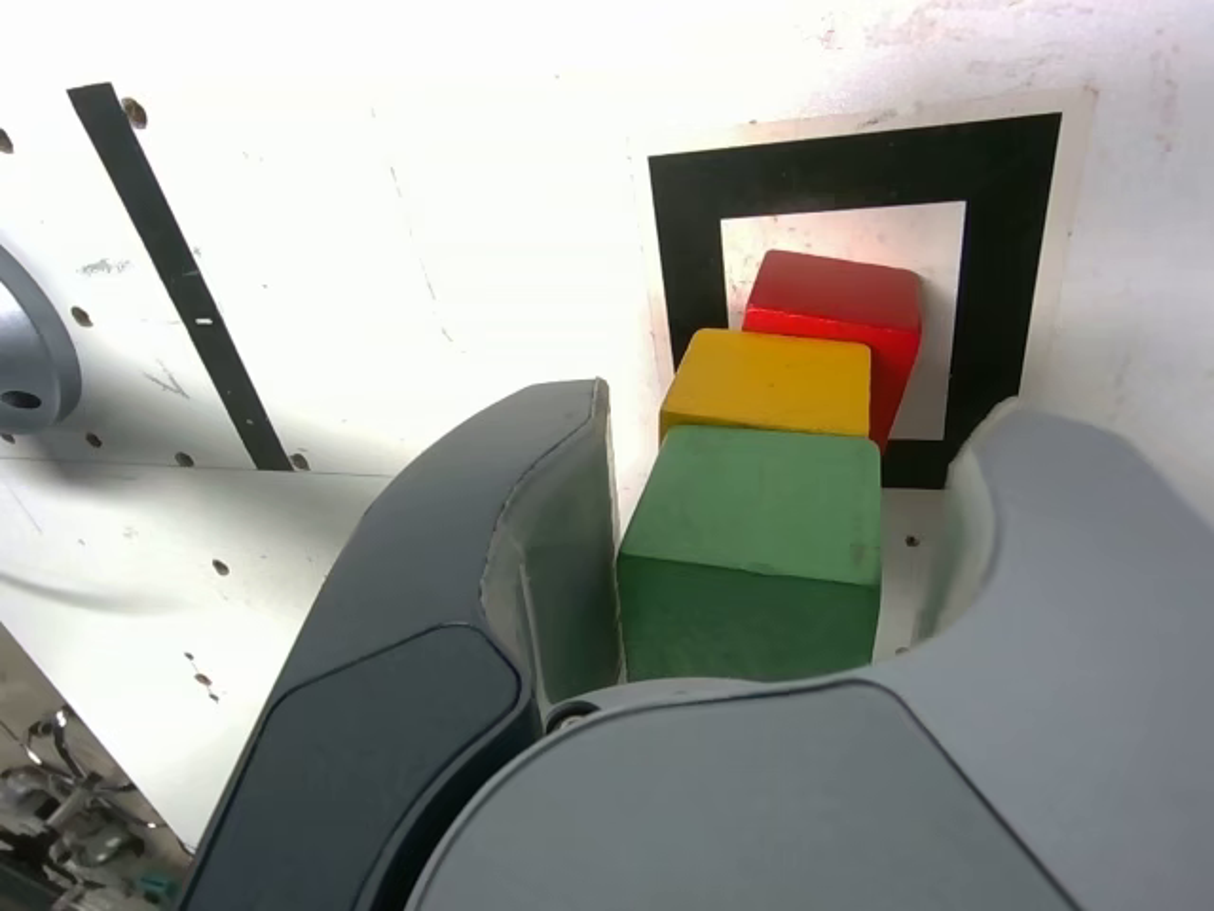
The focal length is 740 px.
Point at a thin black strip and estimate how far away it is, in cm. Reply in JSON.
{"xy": [95, 103], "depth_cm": 23.9}
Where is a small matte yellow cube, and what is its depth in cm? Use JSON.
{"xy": [761, 380], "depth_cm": 15.6}
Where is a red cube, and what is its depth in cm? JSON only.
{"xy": [807, 295], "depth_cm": 17.9}
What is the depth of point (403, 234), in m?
0.233
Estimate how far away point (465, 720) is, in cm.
6.5
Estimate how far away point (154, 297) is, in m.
0.279
